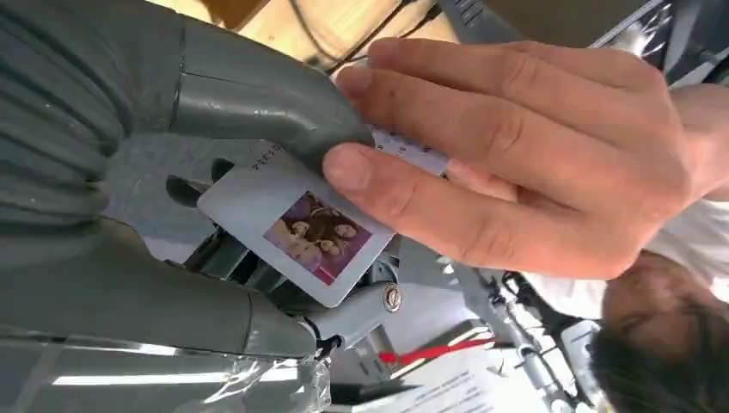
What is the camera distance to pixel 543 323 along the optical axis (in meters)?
1.820

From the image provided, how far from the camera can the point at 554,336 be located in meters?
1.740

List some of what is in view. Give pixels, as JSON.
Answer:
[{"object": "card", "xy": [301, 227]}]

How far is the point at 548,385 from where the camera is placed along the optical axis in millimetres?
1750

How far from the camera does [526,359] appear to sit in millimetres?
1834
